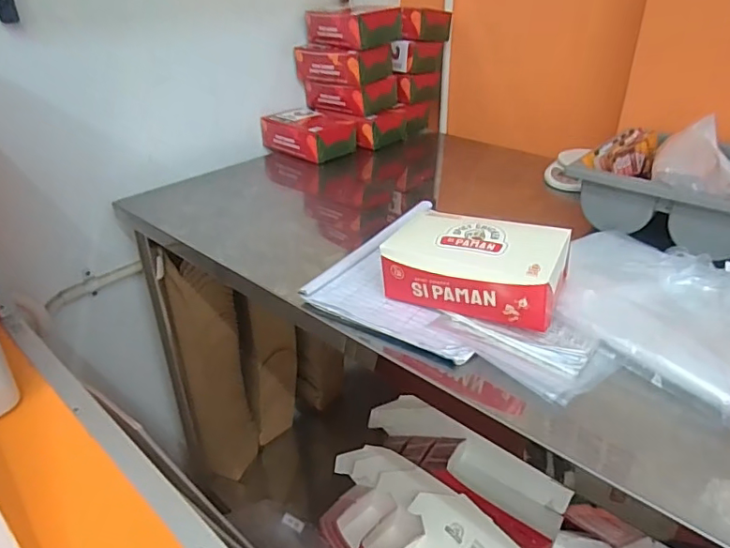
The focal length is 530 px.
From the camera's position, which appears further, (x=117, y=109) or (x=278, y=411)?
(x=278, y=411)

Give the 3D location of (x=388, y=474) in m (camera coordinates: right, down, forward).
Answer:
(0.047, 0.407, 1.070)

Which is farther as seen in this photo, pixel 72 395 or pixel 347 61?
pixel 347 61

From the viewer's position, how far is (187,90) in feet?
3.343

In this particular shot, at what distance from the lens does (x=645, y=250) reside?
26.24 inches

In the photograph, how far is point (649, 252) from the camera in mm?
655

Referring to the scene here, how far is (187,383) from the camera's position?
42.03 inches

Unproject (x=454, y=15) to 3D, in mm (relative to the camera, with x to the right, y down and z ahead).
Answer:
(206, -599, 1222)

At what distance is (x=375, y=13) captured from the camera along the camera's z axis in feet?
3.248

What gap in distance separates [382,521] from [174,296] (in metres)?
0.604

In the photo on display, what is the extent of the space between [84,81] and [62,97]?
49mm

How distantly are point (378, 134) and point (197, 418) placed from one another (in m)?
0.707

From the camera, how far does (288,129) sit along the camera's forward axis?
1058 mm

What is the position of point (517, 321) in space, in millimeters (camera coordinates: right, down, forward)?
(151, 47, 520)

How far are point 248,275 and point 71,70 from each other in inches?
18.82

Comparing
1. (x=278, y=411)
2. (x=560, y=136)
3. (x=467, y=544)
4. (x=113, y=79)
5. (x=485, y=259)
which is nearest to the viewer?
(x=485, y=259)

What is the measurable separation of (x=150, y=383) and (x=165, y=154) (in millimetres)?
486

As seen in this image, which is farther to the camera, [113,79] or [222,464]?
[222,464]

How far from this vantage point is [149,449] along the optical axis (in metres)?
0.630

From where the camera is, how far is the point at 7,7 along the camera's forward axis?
0.726m

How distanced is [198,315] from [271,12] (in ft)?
2.075

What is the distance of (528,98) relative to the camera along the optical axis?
3.953ft

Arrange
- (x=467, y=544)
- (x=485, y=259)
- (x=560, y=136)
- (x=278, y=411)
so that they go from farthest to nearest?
(x=278, y=411)
(x=560, y=136)
(x=467, y=544)
(x=485, y=259)
